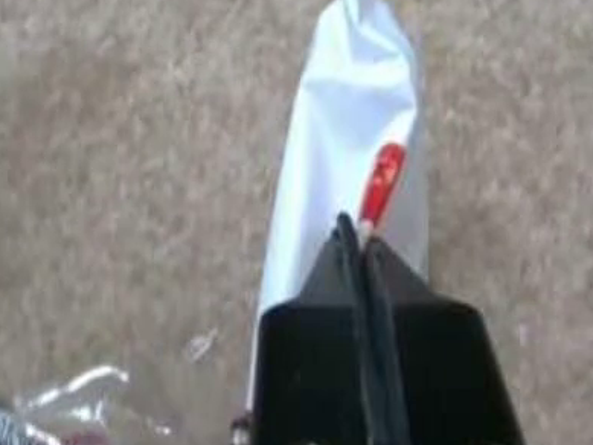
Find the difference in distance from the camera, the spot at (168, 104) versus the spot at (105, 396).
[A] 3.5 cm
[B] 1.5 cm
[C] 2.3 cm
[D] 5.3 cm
[D] 5.3 cm
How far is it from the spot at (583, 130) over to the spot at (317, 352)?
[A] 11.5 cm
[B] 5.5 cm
[A] 11.5 cm
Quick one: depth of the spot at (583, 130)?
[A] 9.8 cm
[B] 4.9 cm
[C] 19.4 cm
[C] 19.4 cm
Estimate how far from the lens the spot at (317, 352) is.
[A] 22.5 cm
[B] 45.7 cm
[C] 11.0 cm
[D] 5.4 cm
[C] 11.0 cm
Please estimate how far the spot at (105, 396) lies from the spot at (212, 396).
2.3 cm
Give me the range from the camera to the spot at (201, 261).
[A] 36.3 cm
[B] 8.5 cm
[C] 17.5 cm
[C] 17.5 cm
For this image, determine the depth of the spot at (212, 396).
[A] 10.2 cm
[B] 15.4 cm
[B] 15.4 cm
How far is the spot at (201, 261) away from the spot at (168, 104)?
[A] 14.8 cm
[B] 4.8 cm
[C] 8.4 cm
[B] 4.8 cm
